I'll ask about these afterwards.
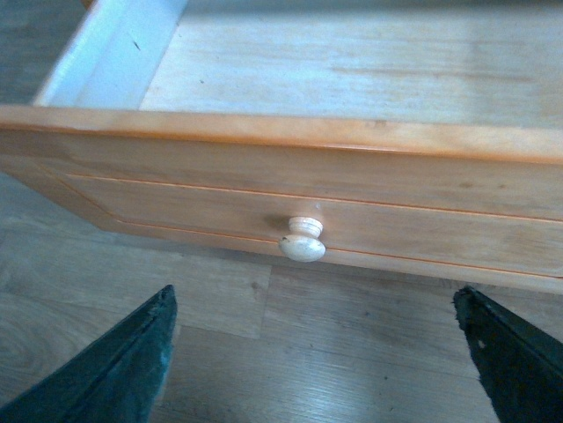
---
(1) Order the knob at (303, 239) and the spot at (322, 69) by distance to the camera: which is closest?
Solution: knob at (303, 239)
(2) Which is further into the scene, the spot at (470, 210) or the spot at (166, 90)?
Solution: spot at (166, 90)
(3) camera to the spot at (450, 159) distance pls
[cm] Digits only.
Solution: 11.8
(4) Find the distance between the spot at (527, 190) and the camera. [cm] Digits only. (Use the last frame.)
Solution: 12.5
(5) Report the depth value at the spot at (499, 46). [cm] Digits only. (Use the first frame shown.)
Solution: 26.4
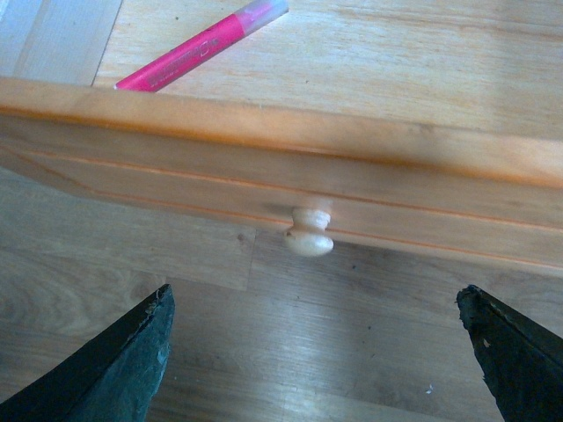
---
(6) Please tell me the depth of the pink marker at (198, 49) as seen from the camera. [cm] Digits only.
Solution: 23.3
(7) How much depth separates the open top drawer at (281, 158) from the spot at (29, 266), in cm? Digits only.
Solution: 42.7
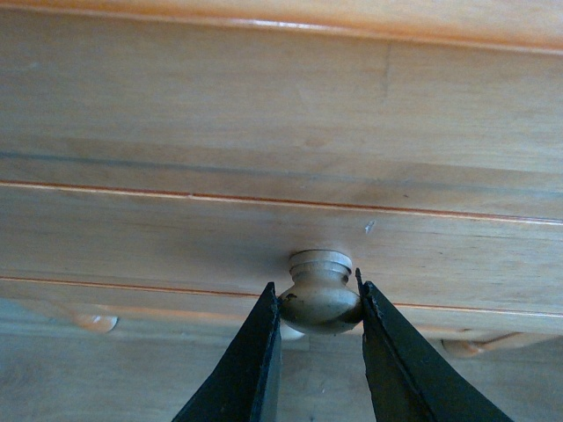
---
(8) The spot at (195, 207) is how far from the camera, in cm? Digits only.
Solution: 7.5
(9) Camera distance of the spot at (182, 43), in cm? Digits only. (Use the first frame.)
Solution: 32.4
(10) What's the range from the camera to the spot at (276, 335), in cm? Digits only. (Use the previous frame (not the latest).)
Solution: 47.5
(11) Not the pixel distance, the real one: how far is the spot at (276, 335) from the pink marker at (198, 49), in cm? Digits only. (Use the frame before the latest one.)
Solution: 36.9
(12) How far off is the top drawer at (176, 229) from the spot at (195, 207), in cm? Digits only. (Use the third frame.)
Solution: 1.3
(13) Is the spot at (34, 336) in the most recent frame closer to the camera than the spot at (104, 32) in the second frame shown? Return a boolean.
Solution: False
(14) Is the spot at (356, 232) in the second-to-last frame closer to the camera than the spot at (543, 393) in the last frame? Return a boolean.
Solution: True
